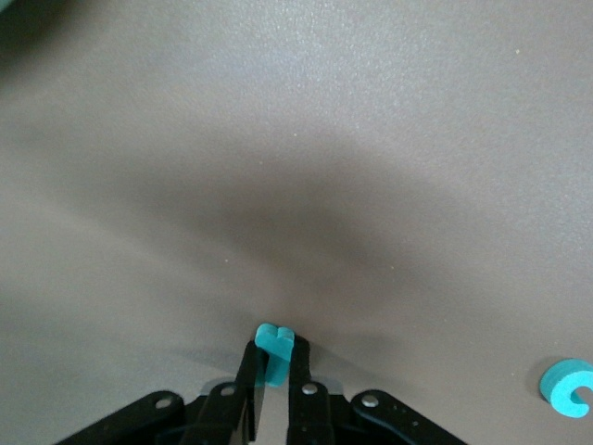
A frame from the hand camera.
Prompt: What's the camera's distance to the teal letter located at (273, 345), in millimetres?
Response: Around 148 millimetres.

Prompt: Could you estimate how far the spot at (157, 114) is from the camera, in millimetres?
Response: 127 millimetres or so.

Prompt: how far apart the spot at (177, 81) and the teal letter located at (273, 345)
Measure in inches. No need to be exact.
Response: About 4 inches.

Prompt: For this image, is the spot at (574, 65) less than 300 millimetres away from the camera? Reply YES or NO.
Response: YES.

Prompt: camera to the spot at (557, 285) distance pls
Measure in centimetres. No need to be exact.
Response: 15 centimetres, roughly.

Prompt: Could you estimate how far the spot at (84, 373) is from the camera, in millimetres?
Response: Approximately 159 millimetres.

